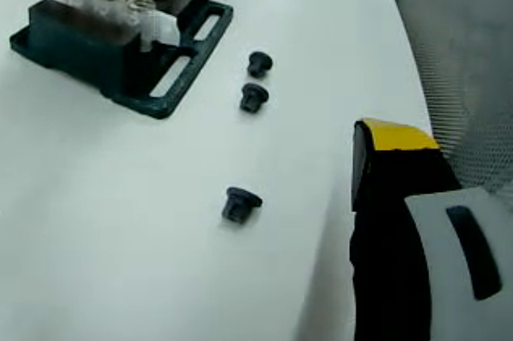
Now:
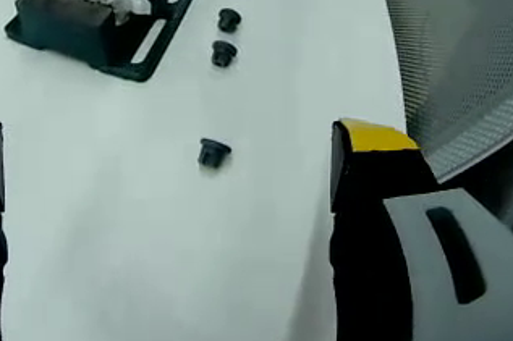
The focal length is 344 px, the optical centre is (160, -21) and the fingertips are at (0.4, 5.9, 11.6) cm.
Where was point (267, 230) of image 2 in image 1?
[291, 286]
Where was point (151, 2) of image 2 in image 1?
[180, 32]
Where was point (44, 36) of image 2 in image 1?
[55, 51]
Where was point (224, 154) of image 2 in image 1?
[252, 207]
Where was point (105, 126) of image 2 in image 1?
[118, 162]
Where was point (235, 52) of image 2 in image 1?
[267, 98]
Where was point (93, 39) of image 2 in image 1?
[112, 61]
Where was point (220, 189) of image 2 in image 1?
[246, 244]
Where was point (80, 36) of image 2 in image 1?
[97, 56]
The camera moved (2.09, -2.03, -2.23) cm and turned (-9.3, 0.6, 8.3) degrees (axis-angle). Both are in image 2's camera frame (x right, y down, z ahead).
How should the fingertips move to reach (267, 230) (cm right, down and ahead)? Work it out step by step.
In image 1: (291, 286)
Lens distortion: too large to triangulate
Depth by eye ~ 13.6 cm
Right of the camera ~ 5.5 cm
Down from the camera ~ 13.0 cm
From the fingertips = (right, down, depth) - fingertips = (5.5, 13.0, 13.6) - (0.4, 5.9, 11.6) = (5.1, 7.1, 2.0) cm
Between the fingers? no
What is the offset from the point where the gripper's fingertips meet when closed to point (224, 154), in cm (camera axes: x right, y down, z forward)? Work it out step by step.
In image 1: (252, 207)
Lens distortion: too large to triangulate
Depth by eye ~ 17.2 cm
Right of the camera ~ 3.5 cm
Down from the camera ~ 9.8 cm
From the fingertips = (right, down, depth) - fingertips = (3.5, 9.8, 17.2) - (0.4, 5.9, 11.6) = (3.1, 3.9, 5.6) cm
Between the fingers? no
